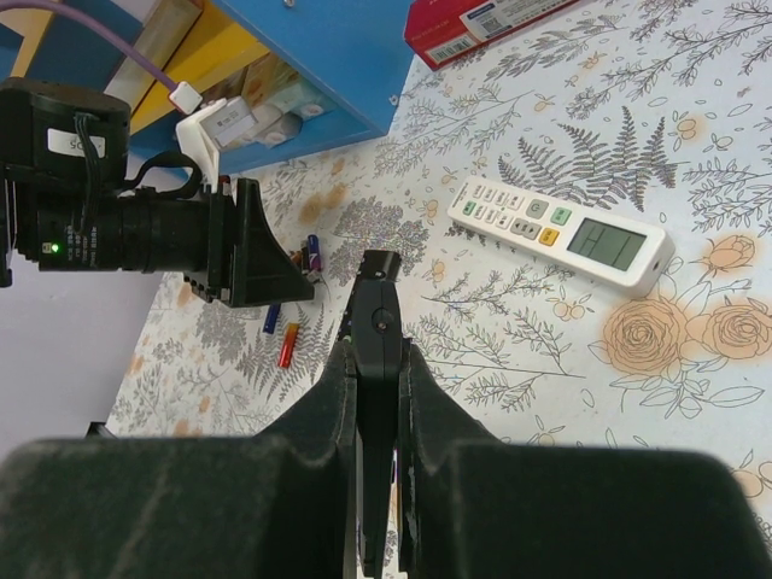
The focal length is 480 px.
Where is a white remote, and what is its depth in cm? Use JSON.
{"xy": [620, 252], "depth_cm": 24.8}
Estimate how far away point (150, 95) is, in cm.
62.0
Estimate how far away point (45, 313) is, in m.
0.693
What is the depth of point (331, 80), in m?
0.416
